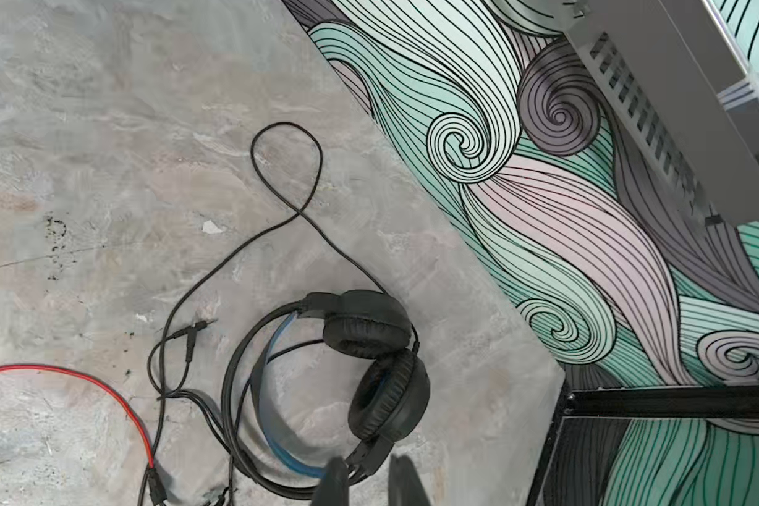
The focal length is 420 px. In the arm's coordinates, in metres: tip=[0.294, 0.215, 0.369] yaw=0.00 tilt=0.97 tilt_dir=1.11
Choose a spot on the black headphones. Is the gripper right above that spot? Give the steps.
Black headphones: pixel (369, 326)
Where the gripper would land: (362, 477)
Error right in the image ≈ 0.184 m
Error up in the image ≈ 0.090 m
Image right, in the arm's axes = (cos(yaw), sin(yaw)) = (cos(0.00), sin(0.00)) = (1.000, 0.000)
Image up, in the arm's axes = (-sin(yaw), cos(yaw)) = (0.000, 1.000)
Move = error right * image right + error up * image up = 0.184 * (1.000, 0.000) + 0.090 * (0.000, 1.000) = (0.184, 0.090) m
Goal = tip + move = (0.294, 0.215) + (0.184, 0.090) = (0.478, 0.305) m
Length of the move = sqrt(0.184^2 + 0.090^2) = 0.205 m
Lined up (within 0.02 m)? 0.205 >= 0.02, so no
